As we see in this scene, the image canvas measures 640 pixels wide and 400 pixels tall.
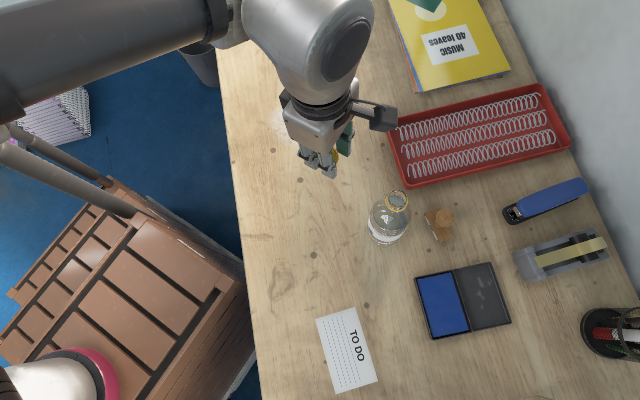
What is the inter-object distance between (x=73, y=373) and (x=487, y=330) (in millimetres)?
700

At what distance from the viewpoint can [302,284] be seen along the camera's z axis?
26.68 inches

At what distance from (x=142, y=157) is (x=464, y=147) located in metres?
1.55

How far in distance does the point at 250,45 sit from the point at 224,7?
2.086 feet

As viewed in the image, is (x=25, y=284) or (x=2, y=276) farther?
(x=2, y=276)

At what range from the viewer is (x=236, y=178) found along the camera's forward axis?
2.471 ft

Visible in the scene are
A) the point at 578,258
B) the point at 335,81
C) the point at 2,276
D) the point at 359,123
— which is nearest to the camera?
the point at 335,81

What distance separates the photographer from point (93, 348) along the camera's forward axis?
0.67 metres

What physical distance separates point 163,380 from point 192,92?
1.54m

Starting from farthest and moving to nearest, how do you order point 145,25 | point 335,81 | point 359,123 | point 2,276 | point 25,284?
point 2,276
point 25,284
point 359,123
point 335,81
point 145,25

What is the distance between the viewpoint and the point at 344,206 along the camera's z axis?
2.355 ft

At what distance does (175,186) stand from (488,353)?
4.891ft

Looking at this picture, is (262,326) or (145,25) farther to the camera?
(262,326)

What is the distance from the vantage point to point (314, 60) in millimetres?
266

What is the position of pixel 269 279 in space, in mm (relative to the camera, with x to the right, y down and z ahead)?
(-96, 151, 685)

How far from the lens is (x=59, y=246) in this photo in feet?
4.06

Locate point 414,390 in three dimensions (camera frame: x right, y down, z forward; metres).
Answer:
(0.160, 0.322, 0.611)

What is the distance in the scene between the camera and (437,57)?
79.1 cm

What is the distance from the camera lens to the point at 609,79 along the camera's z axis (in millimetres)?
598

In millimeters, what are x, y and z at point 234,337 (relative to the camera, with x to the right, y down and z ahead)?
(-222, 357, 938)

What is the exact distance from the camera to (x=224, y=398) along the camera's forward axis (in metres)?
1.27

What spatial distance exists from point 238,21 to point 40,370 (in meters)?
0.62

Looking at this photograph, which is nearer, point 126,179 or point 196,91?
point 126,179
